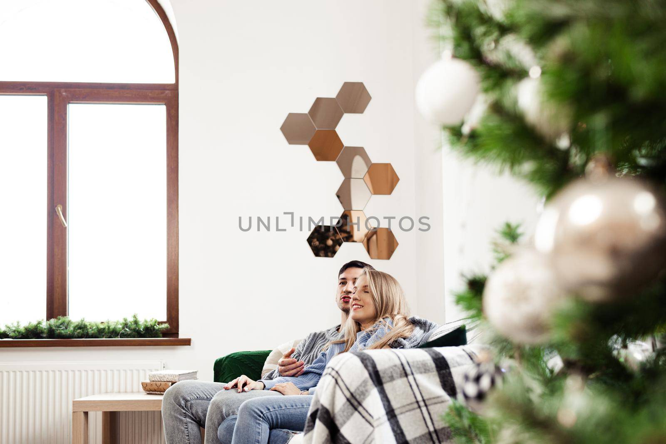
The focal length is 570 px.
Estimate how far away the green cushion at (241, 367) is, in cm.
285.5
